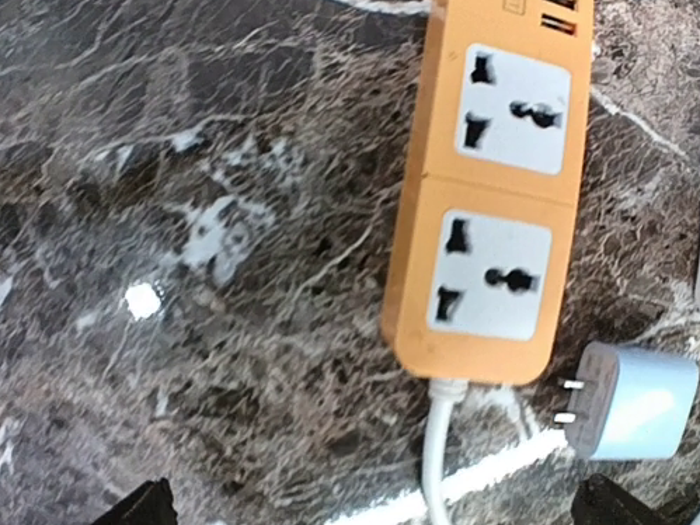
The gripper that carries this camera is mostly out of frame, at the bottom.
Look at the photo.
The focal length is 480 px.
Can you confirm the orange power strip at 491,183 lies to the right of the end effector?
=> Yes
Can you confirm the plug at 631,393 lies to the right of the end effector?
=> Yes
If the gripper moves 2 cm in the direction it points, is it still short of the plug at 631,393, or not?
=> Yes
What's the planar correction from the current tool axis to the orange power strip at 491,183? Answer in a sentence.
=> It's 32 mm to the right and 53 mm up in the gripper's frame.
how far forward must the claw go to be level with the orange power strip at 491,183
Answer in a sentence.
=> The orange power strip at 491,183 lies ahead of the gripper tips, along the gripper axis, by 67 mm.
